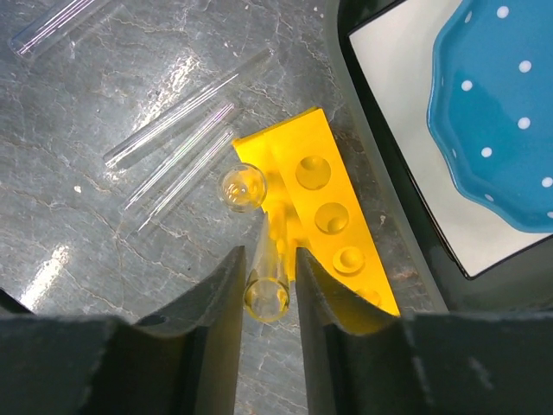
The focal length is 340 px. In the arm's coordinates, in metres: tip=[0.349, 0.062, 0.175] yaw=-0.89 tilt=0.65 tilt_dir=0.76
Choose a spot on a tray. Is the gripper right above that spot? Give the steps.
Tray: pixel (490, 120)
Spot straight below the gripper: (270, 255)
Error right in the picture ≈ 0.146 m
Error up in the picture ≈ 0.062 m
Picture right, in the arm's axes = (cos(yaw), sin(yaw)) = (cos(-0.89), sin(-0.89)) = (0.629, -0.777)
Picture up, in the arm's axes = (-sin(yaw), cos(yaw)) = (0.777, 0.629)
Move = error right * picture right + error up * picture up = 0.146 * (0.629, -0.777) + 0.062 * (0.777, 0.629) = (0.140, -0.074) m
Goal = tip + move = (0.349, 0.062) + (0.140, -0.074) = (0.489, -0.012) m
Length of the move = sqrt(0.140^2 + (-0.074)^2) = 0.158 m
Lined up (within 0.02 m)? 0.158 >= 0.02, so no
